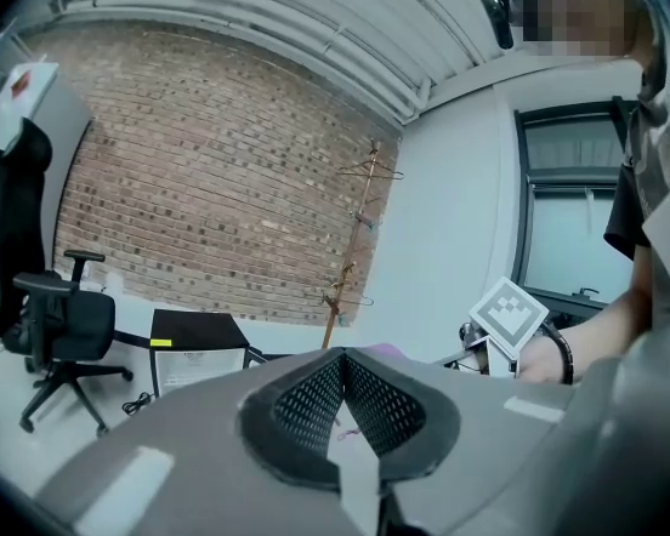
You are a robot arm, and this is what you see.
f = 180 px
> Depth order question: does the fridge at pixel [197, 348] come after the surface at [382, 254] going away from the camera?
no
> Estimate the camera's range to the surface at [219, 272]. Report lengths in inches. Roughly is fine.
Its depth is about 46 inches.
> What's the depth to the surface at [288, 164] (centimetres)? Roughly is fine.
Looks like 124 centimetres.
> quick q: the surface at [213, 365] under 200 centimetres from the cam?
yes
